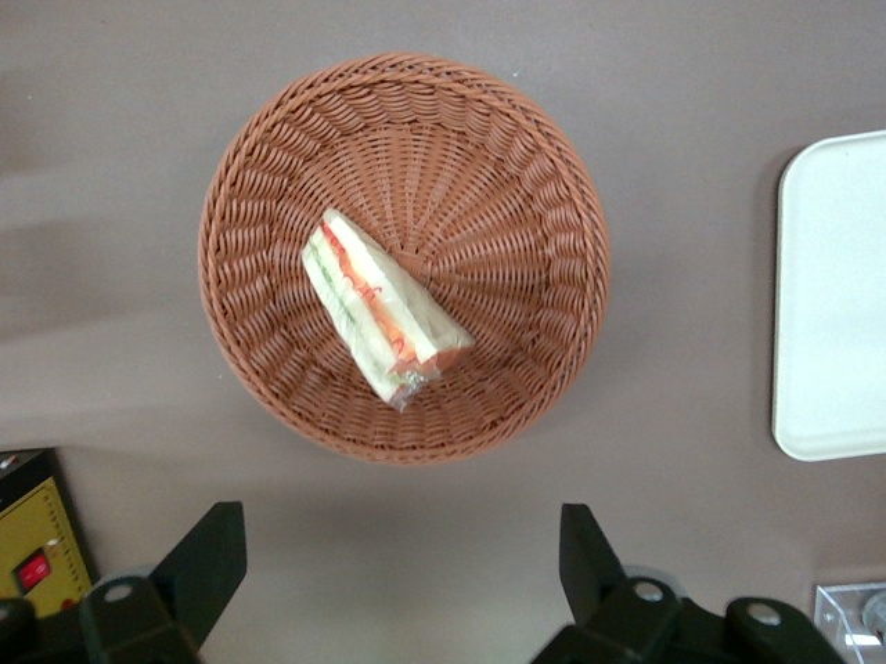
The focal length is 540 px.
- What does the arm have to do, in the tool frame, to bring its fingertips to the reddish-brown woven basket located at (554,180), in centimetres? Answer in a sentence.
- In the end effector's own frame, reaching the reddish-brown woven basket located at (554,180) takes a move of 8.7 cm right, 12.5 cm up and 22.7 cm forward.
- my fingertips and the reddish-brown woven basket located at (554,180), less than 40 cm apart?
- Yes
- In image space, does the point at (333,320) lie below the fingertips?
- No.
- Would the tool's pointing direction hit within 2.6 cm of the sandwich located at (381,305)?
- No
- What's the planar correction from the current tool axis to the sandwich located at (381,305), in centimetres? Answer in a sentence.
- Aligning the claw with the sandwich located at (381,305) in the tool frame takes 2.8 cm left and 4.4 cm up.
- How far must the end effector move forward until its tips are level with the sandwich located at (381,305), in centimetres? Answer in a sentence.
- Along where the gripper points, the separation between its tips and the sandwich located at (381,305) is 18.9 cm.
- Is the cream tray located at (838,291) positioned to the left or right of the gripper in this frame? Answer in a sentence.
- Measured against the claw, the cream tray located at (838,291) lies right.
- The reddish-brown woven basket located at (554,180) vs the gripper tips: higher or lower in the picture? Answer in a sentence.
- In the picture, the reddish-brown woven basket located at (554,180) appears higher than the gripper tips.
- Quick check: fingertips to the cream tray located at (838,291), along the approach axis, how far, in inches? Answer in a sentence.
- The remaining forward travel before the fingers are even with the cream tray located at (838,291) is 10.8 in.
